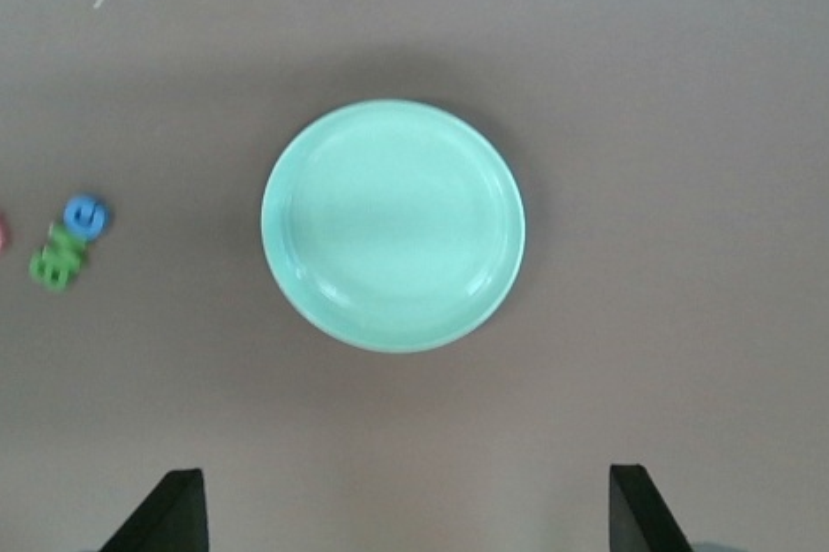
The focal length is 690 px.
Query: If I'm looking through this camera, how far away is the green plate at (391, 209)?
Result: About 53.0 centimeters.
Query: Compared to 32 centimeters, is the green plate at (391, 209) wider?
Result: Nope.
